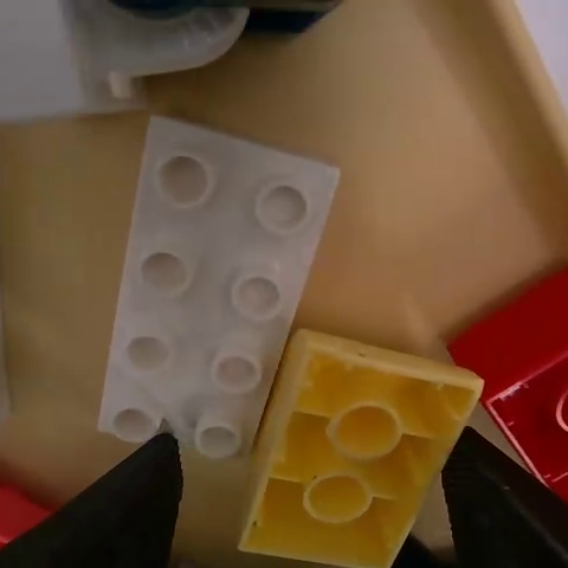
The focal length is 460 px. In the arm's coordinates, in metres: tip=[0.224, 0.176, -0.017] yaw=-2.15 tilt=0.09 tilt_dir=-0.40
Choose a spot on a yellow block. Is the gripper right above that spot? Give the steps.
Yellow block: pixel (340, 496)
Going straight down, the gripper lands at: (314, 456)
Gap right in the image ~ 0.004 m
Gap up in the image ~ 0.001 m
Image right, in the arm's axes = (cos(yaw), sin(yaw)) = (cos(-2.15), sin(-2.15)) = (-0.547, -0.837)
Image up, in the arm's axes = (-sin(yaw), cos(yaw)) = (0.837, -0.547)
Move = gap right * image right + gap up * image up = 0.004 * (-0.547, -0.837) + 0.001 * (0.837, -0.547) = (-0.001, -0.004) m
Target = tip + move = (0.224, 0.176) + (-0.001, -0.004) = (0.223, 0.172) m
Length of the move = sqrt((-0.001)**2 + (-0.004)**2) = 0.004 m
Lined up (within 0.02 m)? 0.004 < 0.02, so yes
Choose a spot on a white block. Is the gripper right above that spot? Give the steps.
White block: pixel (207, 278)
Going straight down, the gripper lands at: (314, 456)
Gap right in the image ~ -0.019 m
Gap up in the image ~ 0.039 m
Image right, in the arm's axes = (cos(yaw), sin(yaw)) = (cos(-2.15), sin(-2.15)) = (-0.547, -0.837)
Image up, in the arm's axes = (-sin(yaw), cos(yaw)) = (0.837, -0.547)
Move = gap right * image right + gap up * image up = -0.019 * (-0.547, -0.837) + 0.039 * (0.837, -0.547) = (0.043, -0.005) m
Target = tip + move = (0.224, 0.176) + (0.043, -0.005) = (0.267, 0.171) m
Length of the move = sqrt(0.043**2 + (-0.005)**2) = 0.043 m
Lined up (within 0.02 m)? 0.043 >= 0.02, so no
